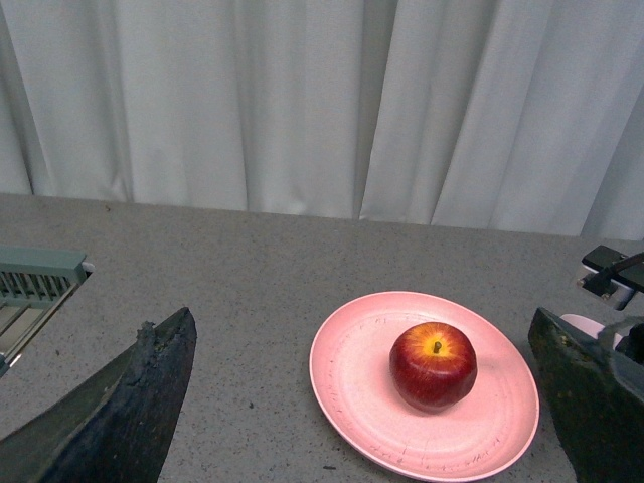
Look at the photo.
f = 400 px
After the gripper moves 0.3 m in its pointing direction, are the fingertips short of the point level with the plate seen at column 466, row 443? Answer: no
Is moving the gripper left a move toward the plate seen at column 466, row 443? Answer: no
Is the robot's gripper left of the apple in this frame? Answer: yes
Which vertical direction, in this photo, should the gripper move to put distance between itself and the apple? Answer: up
